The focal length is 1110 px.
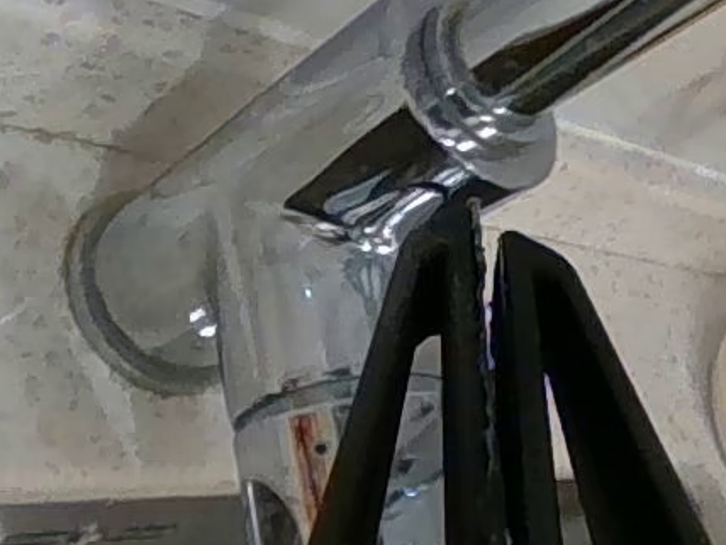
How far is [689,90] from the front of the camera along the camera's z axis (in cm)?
36.3

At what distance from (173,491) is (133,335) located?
0.039 m

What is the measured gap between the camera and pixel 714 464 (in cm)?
43.0

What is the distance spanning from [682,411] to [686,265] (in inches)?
2.84

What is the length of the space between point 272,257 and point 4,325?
6.9cm

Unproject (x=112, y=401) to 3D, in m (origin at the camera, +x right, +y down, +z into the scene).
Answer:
(-0.059, 0.030, 0.260)

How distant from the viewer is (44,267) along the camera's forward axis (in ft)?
0.857

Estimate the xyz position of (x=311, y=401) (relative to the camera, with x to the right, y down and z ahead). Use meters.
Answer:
(-0.010, 0.024, 0.206)

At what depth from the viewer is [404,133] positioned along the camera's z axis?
20.9 centimetres

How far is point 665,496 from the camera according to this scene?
9.3 centimetres

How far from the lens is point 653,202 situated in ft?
1.365

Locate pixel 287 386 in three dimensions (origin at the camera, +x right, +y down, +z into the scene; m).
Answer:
(-0.014, 0.022, 0.209)

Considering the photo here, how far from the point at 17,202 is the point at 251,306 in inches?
3.05

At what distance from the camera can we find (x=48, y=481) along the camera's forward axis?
0.782 ft

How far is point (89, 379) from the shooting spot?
25.8 cm

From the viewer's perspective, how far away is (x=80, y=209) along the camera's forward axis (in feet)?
0.908
